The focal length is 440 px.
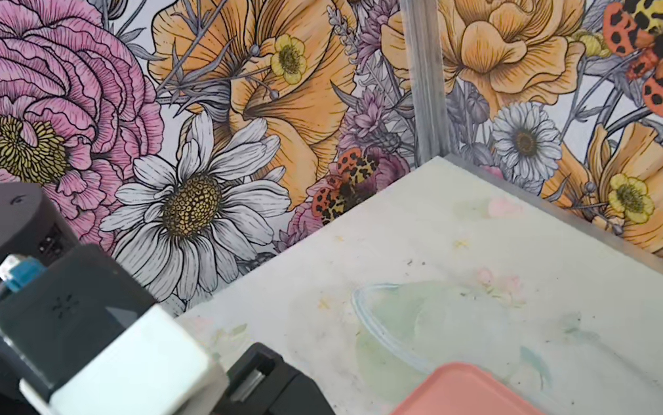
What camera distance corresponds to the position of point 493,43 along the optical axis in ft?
2.223

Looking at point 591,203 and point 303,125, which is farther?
point 303,125

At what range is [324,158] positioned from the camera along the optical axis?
789mm

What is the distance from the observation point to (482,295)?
0.579m

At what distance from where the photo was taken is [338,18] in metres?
0.710

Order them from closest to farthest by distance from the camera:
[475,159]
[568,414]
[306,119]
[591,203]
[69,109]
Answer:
[568,414] < [69,109] < [591,203] < [306,119] < [475,159]

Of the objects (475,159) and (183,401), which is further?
(475,159)

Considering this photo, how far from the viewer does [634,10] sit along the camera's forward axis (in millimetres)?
499

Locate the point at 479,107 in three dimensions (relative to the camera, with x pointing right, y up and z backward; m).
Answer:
(0.241, 0.146, -0.751)

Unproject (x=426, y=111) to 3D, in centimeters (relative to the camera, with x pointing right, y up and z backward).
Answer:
(17.3, 15.8, -83.8)

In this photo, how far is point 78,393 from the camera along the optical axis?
8.6 cm

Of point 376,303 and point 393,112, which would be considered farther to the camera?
point 393,112

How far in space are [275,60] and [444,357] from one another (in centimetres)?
45.9

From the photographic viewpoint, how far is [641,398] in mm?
433

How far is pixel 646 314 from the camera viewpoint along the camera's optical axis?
50.2cm

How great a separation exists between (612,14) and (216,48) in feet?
1.574

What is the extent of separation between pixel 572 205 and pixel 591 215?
30 millimetres

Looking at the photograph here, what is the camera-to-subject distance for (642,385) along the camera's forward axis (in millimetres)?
443

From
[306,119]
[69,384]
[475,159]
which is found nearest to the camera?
[69,384]

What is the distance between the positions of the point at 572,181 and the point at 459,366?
0.322 metres

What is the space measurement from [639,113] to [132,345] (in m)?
0.611

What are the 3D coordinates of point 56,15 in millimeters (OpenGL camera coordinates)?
(-319, 203, -531)

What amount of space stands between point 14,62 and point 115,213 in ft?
0.680
